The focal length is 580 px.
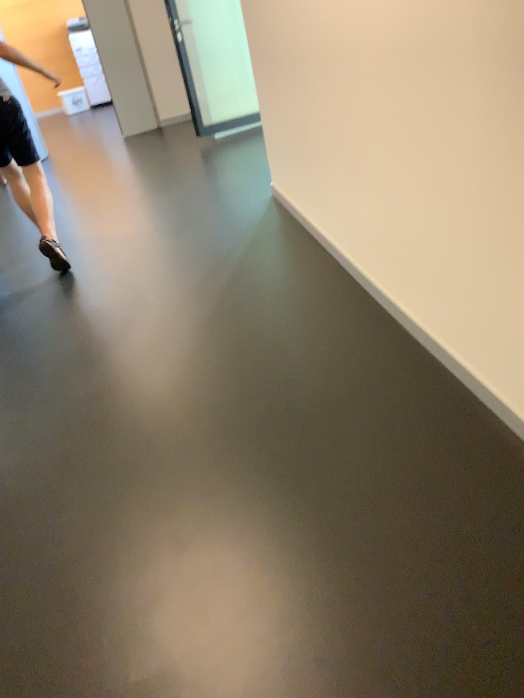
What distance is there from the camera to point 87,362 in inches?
108

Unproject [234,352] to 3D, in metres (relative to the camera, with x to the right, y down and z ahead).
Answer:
(-0.13, 0.02, 2.59)

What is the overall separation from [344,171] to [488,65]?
1187 mm

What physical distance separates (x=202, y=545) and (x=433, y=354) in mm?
1138

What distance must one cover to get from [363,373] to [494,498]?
74cm

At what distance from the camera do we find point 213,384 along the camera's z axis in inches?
95.3

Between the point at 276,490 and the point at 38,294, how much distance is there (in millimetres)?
2294

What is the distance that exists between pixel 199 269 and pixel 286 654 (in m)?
2.32

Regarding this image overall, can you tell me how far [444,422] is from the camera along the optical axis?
1.98 metres

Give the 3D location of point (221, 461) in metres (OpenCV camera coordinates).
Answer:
(-0.15, 0.40, 2.04)

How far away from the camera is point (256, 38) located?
11.2ft

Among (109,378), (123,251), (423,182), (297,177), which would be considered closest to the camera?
(423,182)

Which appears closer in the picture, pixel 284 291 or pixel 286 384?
pixel 286 384

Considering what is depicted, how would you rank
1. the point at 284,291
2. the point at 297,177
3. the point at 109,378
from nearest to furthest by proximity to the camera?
the point at 109,378 → the point at 284,291 → the point at 297,177

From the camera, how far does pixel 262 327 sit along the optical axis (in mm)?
2713

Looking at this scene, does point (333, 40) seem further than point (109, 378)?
No

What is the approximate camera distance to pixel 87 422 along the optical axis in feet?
7.70

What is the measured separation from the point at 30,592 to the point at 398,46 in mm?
2026

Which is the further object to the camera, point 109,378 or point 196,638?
point 109,378

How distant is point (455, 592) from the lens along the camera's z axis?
1473 mm

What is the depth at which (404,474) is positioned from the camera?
183 centimetres

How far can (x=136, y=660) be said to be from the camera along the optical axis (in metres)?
1.47

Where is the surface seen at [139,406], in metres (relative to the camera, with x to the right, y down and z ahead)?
(-0.51, 0.24, 2.38)
